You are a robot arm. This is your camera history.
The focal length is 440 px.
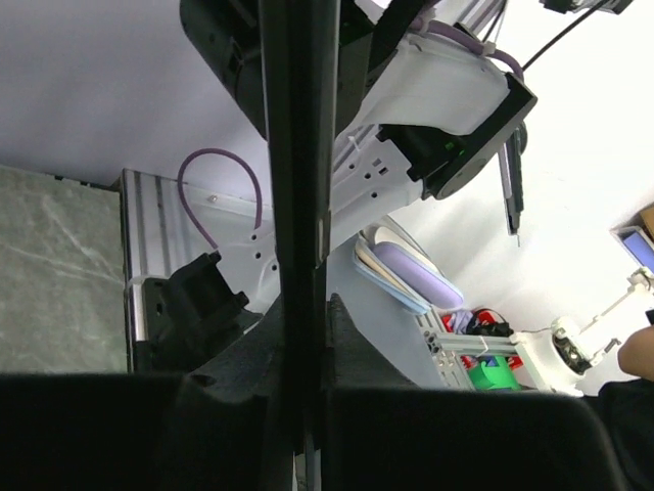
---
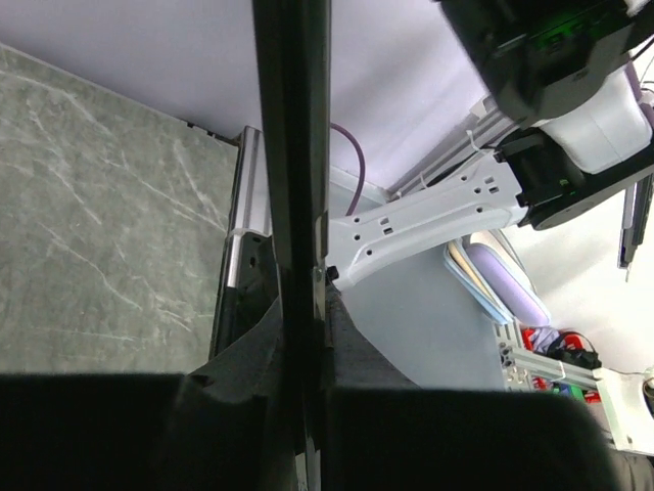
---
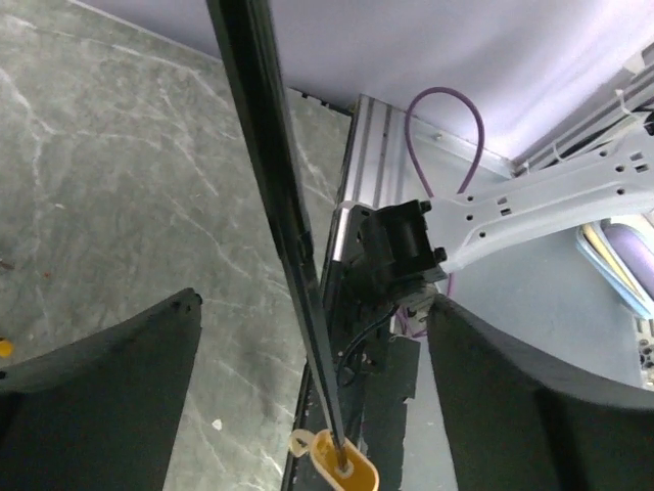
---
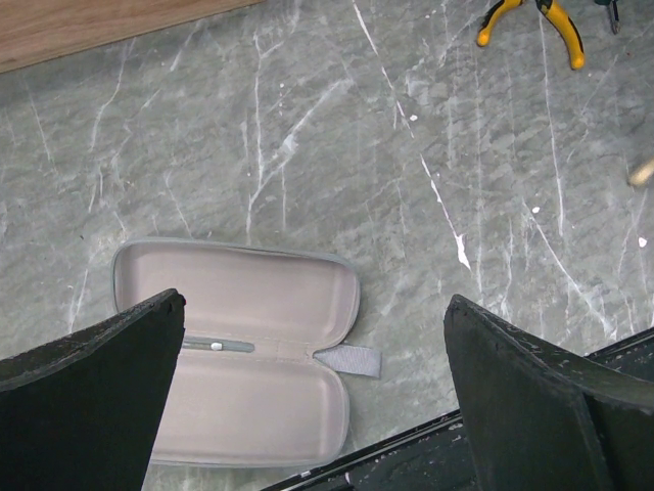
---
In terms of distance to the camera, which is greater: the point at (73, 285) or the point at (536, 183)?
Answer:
the point at (536, 183)
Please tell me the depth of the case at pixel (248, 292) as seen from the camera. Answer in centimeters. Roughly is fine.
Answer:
36 centimeters
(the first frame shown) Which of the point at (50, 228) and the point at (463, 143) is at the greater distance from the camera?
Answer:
the point at (50, 228)
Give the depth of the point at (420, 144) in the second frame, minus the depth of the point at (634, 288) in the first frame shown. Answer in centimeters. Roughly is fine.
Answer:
-22 centimeters
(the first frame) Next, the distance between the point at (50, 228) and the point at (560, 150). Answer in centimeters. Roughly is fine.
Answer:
136 centimeters
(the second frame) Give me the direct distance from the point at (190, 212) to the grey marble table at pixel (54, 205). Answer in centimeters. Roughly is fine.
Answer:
15 centimeters
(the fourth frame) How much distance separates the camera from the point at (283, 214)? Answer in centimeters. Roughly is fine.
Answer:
38 centimeters
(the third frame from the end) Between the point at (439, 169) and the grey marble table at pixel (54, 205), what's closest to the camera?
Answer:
the grey marble table at pixel (54, 205)
